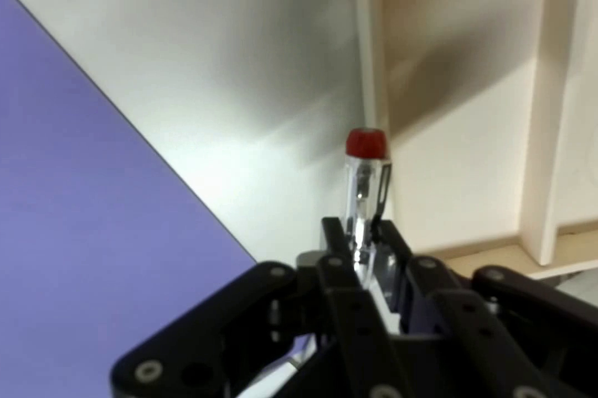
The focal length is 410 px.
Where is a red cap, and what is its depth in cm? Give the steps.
Pixel: (366, 145)
Endpoints: (346, 143), (387, 143)
Size in pixels = 387 − 346 = 41 px
Real size ≈ 1.6 cm
Distance from the camera = focal length × real size ÷ size in pixels = 410 × 1.6 ÷ 41 = 16.0 cm
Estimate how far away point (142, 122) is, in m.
0.205
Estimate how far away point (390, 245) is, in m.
0.144
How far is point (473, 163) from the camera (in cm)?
22.4
